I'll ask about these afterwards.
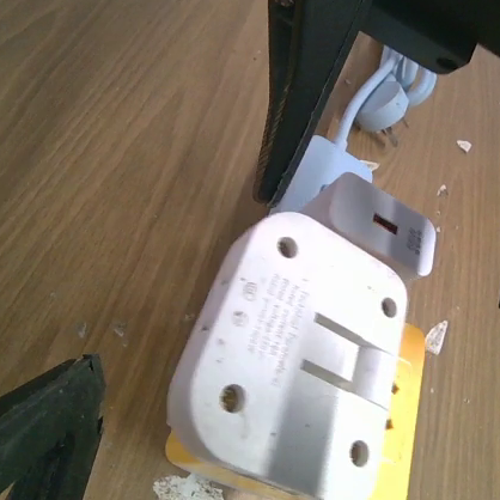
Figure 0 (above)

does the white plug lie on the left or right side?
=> Right
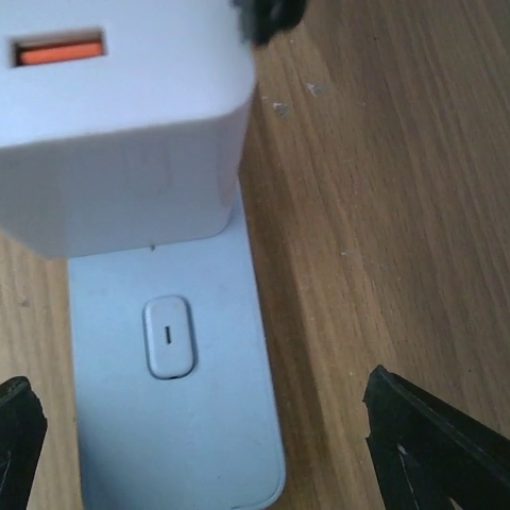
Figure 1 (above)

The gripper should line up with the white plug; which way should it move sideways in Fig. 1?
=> Left
